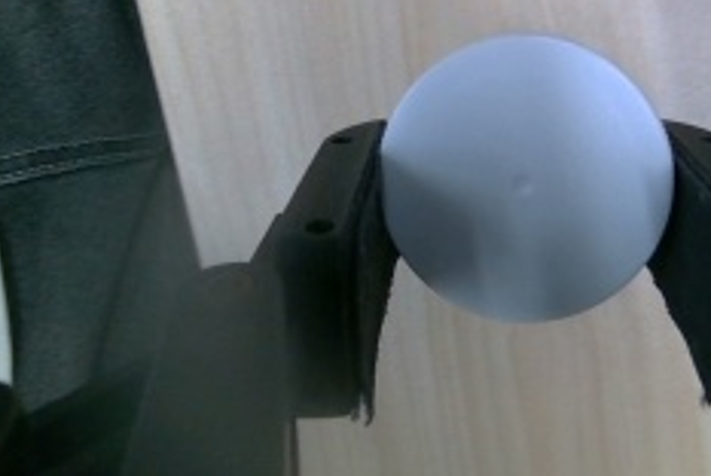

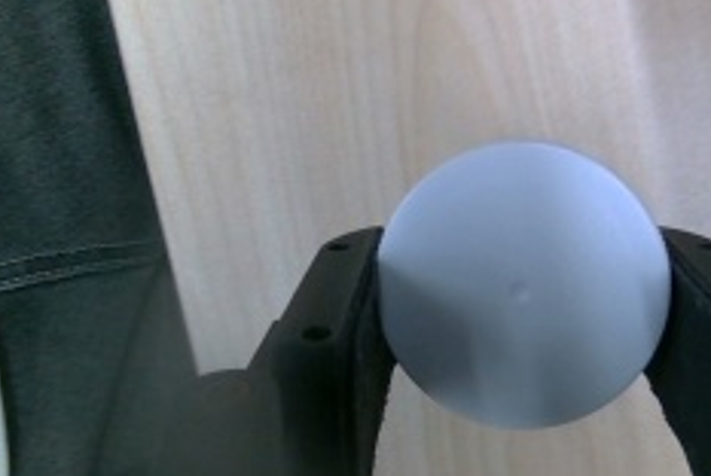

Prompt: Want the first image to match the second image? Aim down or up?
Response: up

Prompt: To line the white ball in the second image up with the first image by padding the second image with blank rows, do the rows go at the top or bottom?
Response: bottom

